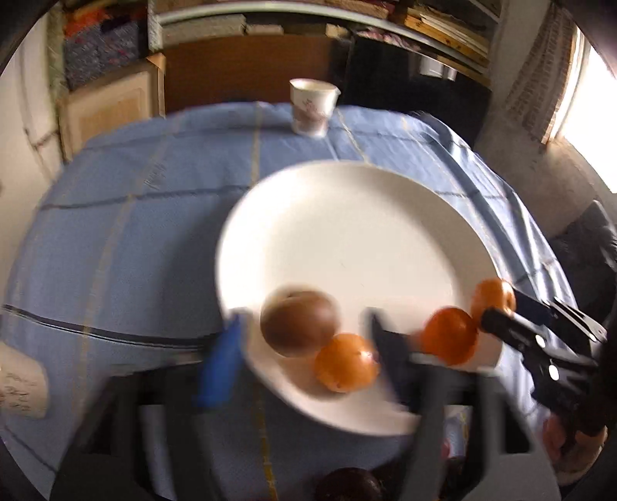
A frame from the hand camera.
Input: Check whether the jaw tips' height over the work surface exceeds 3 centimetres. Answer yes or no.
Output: yes
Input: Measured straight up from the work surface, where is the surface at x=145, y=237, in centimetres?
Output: approx. 0 centimetres
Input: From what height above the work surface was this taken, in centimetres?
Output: approx. 17 centimetres
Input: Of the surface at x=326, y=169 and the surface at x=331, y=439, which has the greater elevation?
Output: the surface at x=326, y=169
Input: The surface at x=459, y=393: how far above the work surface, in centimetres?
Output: approx. 10 centimetres
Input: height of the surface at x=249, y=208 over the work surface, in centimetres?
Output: approx. 3 centimetres
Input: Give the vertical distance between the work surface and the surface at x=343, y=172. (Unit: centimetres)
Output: approx. 3 centimetres
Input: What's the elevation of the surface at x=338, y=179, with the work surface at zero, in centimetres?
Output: approx. 2 centimetres
